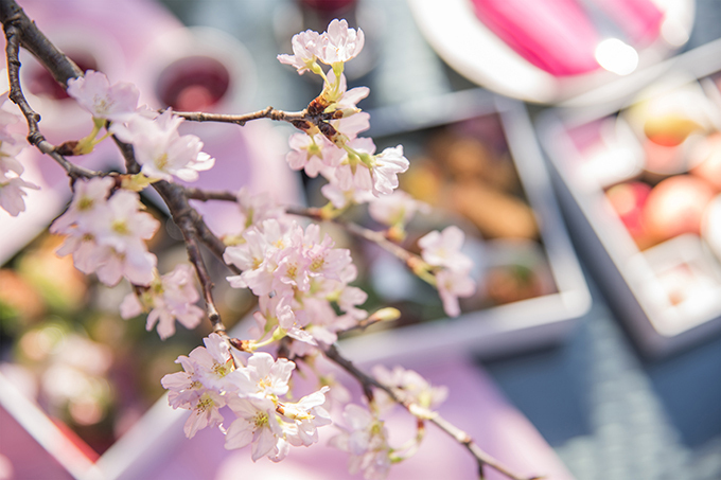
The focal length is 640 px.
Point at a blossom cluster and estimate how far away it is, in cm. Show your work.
Pixel: (344, 126)
Endpoints: (316, 33), (358, 202)
Size in pixels = √((358 - 316)² + (202 - 33)²) = 174 px
Physical size ≈ 6.2 cm
Depth = focal length · physical size / size in pixels = 640 · 6.2 / 174 = 22.8 cm
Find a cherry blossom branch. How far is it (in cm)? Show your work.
Pixel: (321, 217)
Endpoints: (186, 188), (421, 260)
Size in pixels = √((421 - 186)² + (260 - 188)²) = 246 px
Physical size ≈ 11.3 cm
Depth = focal length · physical size / size in pixels = 640 · 11.3 / 246 = 29.4 cm
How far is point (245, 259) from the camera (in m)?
0.229
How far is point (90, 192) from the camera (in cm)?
19.3
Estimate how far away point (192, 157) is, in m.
0.211
